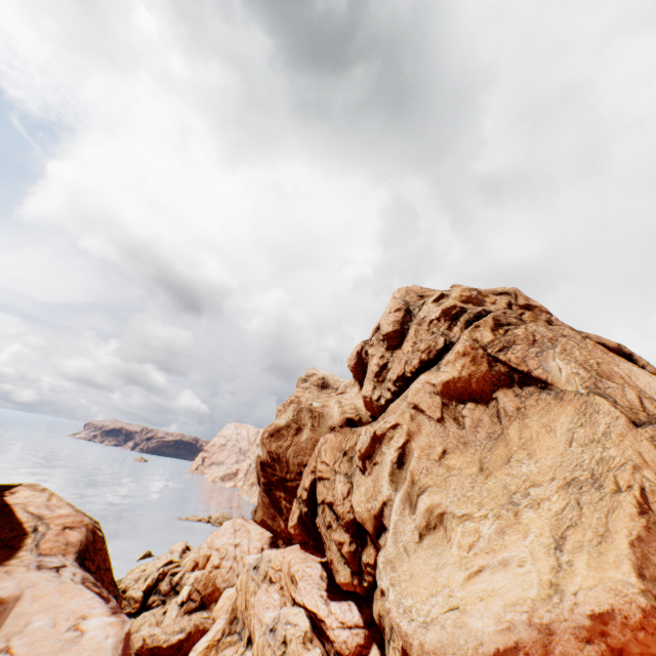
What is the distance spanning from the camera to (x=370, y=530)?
1650cm

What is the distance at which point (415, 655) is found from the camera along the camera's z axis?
1040cm

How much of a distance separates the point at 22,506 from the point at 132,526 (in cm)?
6357

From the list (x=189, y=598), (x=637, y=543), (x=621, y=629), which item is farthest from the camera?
(x=189, y=598)

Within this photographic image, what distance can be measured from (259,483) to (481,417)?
2988 cm

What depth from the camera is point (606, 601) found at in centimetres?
983

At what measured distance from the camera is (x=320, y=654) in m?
21.9

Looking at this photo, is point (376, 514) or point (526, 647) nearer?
point (526, 647)

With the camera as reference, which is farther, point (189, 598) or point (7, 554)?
point (189, 598)

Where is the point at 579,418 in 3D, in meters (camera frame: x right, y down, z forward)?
(12.56, 4.53, 16.38)

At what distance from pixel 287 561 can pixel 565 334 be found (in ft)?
94.6

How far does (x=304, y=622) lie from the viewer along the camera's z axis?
23703mm

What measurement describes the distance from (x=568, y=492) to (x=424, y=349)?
10.5m

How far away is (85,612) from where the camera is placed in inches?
550

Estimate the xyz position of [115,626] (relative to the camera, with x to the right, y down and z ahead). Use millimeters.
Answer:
(-9033, 12689, 13930)

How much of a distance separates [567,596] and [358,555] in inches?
417

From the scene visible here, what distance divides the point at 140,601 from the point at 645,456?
48.5 meters

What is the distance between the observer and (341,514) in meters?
18.3

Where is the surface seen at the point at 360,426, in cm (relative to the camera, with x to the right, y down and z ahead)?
(250, 767, 2542)

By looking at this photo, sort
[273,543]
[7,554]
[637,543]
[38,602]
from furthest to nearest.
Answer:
[273,543], [7,554], [38,602], [637,543]

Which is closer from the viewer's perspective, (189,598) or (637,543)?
(637,543)

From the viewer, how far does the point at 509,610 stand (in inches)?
411

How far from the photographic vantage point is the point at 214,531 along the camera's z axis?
158ft
